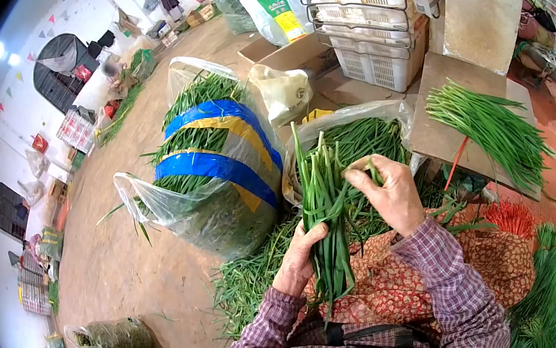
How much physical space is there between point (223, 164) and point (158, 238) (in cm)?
104.9

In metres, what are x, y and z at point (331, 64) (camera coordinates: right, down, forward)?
(0.300, -0.658, 1.192)

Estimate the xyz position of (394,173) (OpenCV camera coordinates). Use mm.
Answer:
(142, -3, 246)

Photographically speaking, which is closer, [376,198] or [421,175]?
[376,198]

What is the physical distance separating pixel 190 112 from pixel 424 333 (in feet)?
2.588

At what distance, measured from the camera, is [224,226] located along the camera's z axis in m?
0.618

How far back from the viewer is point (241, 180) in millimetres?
587

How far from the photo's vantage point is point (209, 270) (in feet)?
3.191

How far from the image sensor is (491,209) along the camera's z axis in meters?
0.553

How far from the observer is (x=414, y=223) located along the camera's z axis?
0.740ft

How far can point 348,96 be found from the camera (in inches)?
43.88

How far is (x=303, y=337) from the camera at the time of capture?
355mm

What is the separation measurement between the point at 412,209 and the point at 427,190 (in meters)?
0.625

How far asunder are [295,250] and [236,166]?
12.23 inches

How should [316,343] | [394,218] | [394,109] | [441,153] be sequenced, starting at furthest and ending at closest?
1. [394,109]
2. [441,153]
3. [316,343]
4. [394,218]

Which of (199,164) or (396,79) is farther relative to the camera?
(396,79)

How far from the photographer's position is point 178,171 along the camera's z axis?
55.2 cm

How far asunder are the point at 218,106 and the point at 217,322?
90.2 centimetres

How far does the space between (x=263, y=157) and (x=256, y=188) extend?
0.105 meters

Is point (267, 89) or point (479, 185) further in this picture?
point (267, 89)

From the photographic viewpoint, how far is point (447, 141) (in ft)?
1.403

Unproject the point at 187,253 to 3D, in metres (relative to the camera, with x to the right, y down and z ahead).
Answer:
(-0.497, 0.418, 1.077)

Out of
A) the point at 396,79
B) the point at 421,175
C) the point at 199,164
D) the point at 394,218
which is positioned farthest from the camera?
the point at 396,79
